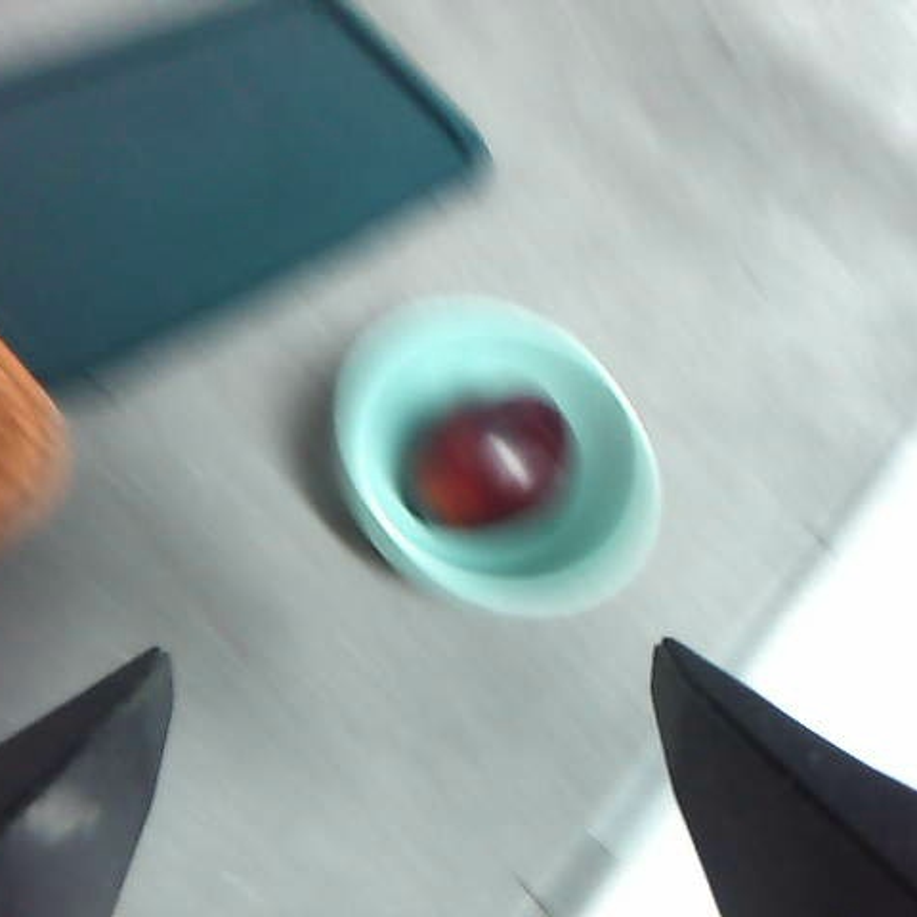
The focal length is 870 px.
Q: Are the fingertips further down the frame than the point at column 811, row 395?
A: Yes.
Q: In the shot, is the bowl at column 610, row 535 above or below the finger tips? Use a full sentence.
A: The bowl at column 610, row 535 appears above the finger tips in the shot.
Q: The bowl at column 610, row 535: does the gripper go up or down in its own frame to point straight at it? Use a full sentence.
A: In the gripper's frame, pointing straight at the bowl at column 610, row 535 requires the gripper to move down.
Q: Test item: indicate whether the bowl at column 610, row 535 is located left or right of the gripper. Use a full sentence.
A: The bowl at column 610, row 535 lies to the gripper's right.
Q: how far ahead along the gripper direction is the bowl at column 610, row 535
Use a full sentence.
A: The approach-axis offset between the TCP and the bowl at column 610, row 535 is 7.4 inches.
